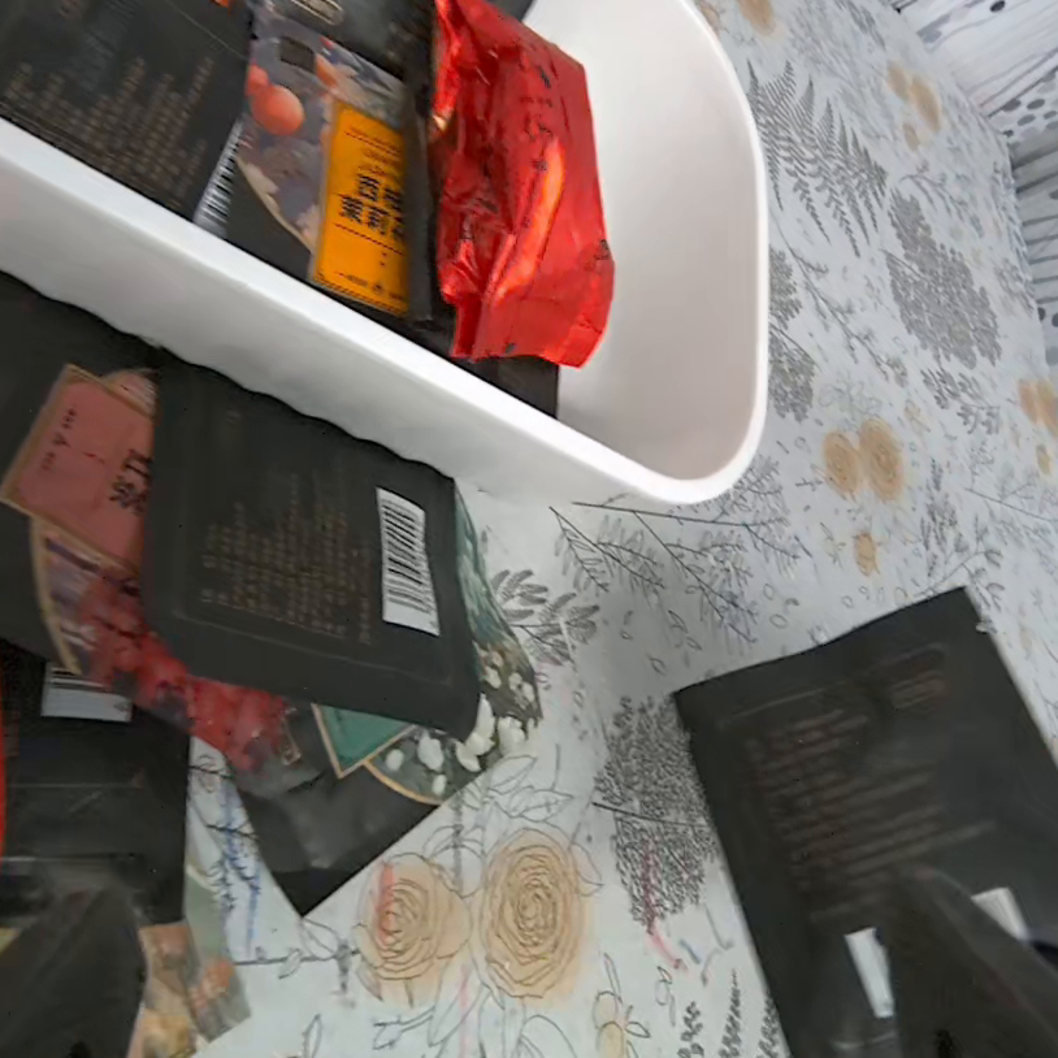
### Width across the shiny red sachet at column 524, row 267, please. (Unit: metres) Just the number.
0.040

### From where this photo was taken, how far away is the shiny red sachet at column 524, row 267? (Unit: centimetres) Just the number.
21.4

